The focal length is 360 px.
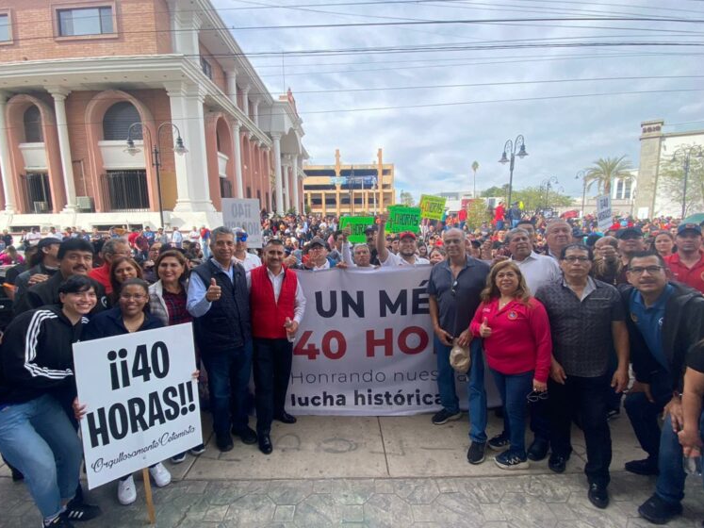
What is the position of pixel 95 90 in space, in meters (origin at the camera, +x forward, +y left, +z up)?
(21.12, 15.12, 10.24)

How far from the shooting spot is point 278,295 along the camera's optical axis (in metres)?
3.56

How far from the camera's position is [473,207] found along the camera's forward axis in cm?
2746

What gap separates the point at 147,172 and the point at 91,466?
75.5ft

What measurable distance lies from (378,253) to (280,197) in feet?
127

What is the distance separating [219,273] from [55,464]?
1757 millimetres

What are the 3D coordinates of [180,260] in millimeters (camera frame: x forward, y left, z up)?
(3377, 1614, 30)

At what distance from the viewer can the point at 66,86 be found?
2063 centimetres

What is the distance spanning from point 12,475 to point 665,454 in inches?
204

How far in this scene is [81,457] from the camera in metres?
2.67

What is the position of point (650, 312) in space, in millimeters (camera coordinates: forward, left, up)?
(2766, -2263, -369)

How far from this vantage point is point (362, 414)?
404cm

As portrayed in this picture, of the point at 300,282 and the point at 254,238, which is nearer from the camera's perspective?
the point at 300,282

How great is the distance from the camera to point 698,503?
273cm

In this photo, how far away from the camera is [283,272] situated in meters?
3.67

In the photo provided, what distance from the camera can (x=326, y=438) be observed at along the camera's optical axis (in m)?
3.62

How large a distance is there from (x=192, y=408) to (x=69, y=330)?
1058mm

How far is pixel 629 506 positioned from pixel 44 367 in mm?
4266

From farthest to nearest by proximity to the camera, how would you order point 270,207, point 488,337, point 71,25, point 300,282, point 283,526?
point 270,207
point 71,25
point 300,282
point 488,337
point 283,526

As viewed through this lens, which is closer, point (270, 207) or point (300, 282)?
point (300, 282)

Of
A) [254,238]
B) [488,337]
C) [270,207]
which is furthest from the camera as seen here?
[270,207]

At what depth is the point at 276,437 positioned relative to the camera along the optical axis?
365 cm

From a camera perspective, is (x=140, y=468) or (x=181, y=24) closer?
(x=140, y=468)
